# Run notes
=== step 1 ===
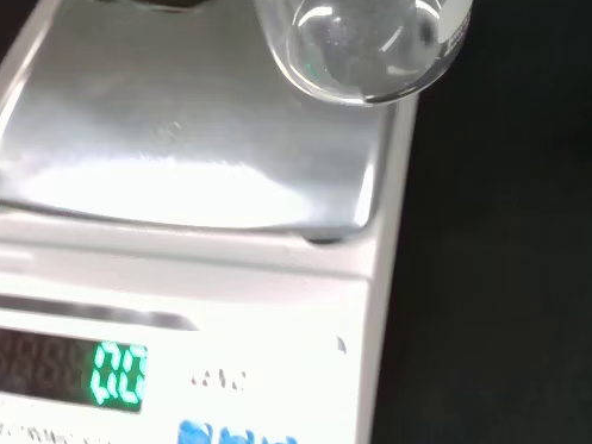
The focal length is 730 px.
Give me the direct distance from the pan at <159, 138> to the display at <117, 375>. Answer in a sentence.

The pan at <159, 138> and the display at <117, 375> sit about 3.8 inches from each other.

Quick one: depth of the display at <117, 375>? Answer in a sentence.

From where the picture was taken, the display at <117, 375> is about 11.1 inches away.

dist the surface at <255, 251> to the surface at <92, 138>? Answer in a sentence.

The distance from the surface at <255, 251> to the surface at <92, 138> is 3.5 inches.

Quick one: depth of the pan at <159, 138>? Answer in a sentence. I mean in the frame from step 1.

The depth at the pan at <159, 138> is 12.1 inches.

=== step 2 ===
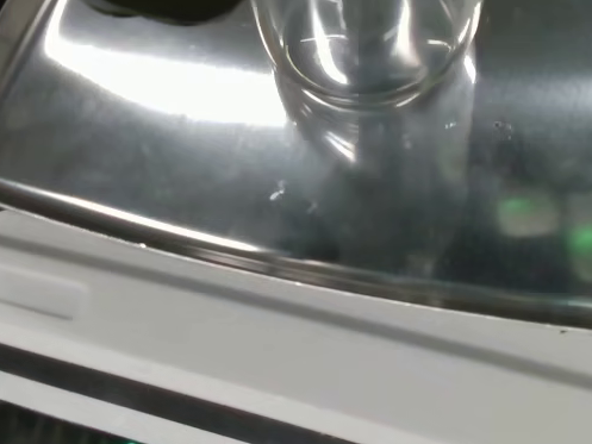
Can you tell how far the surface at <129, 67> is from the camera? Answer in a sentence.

The surface at <129, 67> appears at a camera distance of 7.0 inches.

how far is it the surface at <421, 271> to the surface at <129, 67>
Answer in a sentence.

The real-world distance between the surface at <421, 271> and the surface at <129, 67> is approximately 3.4 inches.

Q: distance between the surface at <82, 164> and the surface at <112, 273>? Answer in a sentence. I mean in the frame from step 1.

distance from the surface at <82, 164> to the surface at <112, 273> is roughly 1.9 inches

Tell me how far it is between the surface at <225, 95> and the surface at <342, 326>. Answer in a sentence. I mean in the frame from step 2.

Taking depth into account, the surface at <225, 95> and the surface at <342, 326> are 2.4 inches apart.

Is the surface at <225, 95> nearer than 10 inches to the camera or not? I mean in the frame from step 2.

yes

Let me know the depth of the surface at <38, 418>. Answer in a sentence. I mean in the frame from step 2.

In camera coordinates, the surface at <38, 418> has a depth of 6.7 inches.

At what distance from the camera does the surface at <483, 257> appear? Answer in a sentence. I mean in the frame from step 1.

Relative to the camera, the surface at <483, 257> sits at a depth of 12.1 inches.

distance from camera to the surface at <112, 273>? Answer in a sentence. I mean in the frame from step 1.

The camera is separated from the surface at <112, 273> by 11.6 inches.

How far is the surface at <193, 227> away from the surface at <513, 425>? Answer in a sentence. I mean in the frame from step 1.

Measured point to point, the surface at <193, 227> and the surface at <513, 425> are 5.7 inches apart.

